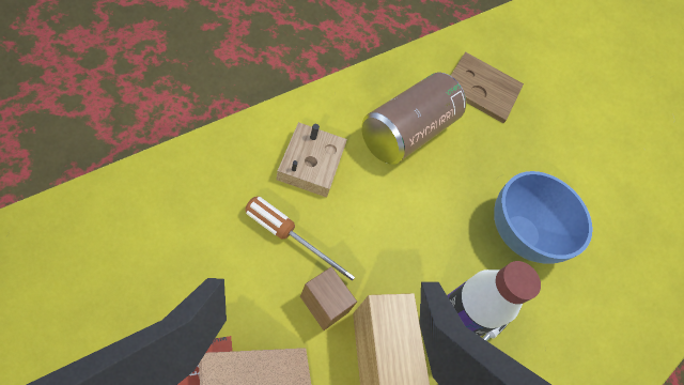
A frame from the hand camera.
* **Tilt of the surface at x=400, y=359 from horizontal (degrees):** 0
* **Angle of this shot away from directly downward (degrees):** 31
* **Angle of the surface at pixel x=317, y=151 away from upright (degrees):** 89
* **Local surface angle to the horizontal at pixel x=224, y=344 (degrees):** 0
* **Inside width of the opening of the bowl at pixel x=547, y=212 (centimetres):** 9.7
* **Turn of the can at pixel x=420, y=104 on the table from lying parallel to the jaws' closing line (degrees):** 44
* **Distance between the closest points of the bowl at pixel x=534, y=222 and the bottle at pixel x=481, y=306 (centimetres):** 7.7
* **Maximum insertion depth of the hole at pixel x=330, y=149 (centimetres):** 0.4
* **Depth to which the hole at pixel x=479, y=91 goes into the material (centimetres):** 0.4
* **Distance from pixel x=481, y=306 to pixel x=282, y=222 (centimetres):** 20.4
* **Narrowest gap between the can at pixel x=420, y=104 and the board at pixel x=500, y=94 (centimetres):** 3.9
